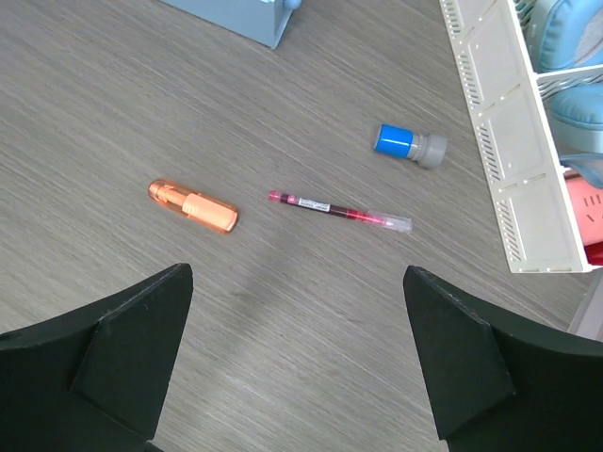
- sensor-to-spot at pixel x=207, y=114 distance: 0.36 m
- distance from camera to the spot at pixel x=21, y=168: 0.34 m
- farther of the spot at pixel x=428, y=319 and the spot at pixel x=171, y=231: the spot at pixel x=171, y=231
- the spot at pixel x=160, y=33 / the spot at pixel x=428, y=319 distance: 0.38 m
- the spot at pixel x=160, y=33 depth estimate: 0.37 m
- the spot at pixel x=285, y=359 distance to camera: 0.34 m
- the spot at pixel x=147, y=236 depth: 0.34 m
